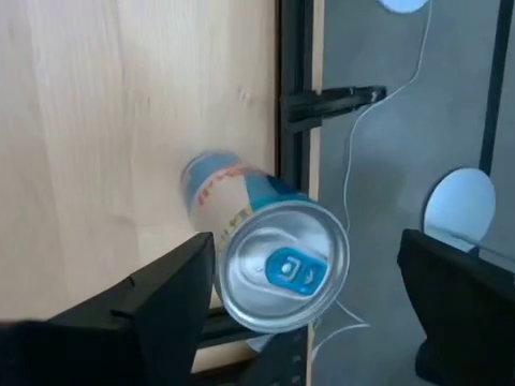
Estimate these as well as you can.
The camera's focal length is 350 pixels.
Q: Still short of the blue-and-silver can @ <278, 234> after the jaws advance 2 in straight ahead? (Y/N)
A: N
